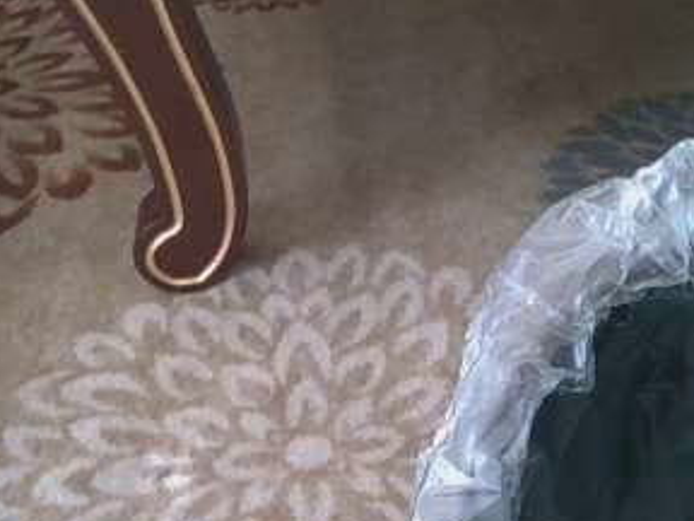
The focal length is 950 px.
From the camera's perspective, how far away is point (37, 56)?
3.743 ft

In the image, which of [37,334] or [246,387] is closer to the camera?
[246,387]

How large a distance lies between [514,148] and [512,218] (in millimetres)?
116

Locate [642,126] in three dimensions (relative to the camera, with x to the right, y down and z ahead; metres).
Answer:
(0.292, -0.131, 0.942)

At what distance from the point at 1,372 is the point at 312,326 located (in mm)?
233

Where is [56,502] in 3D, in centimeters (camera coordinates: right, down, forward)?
(-18.8, 15.8, 61.6)

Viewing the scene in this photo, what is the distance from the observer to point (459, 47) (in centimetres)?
110.1

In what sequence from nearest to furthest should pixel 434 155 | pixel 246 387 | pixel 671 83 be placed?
pixel 246 387, pixel 434 155, pixel 671 83

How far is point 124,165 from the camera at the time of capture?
94.3 centimetres

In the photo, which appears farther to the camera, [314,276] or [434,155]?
[434,155]

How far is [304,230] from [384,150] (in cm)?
14.5

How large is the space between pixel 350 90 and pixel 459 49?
0.149m

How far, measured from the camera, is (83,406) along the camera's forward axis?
2.245 ft

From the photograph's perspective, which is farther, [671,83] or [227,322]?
[671,83]

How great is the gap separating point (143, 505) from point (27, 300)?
0.250m

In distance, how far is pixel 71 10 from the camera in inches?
25.50

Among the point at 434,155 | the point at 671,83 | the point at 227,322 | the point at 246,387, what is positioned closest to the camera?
the point at 246,387

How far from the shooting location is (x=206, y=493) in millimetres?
612

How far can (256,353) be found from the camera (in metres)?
0.716

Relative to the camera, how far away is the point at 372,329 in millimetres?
729

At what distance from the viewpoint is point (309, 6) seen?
3.980 feet

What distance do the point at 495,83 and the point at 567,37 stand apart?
0.459 ft

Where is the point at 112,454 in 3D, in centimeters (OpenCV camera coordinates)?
(-15.9, 13.2, 64.6)
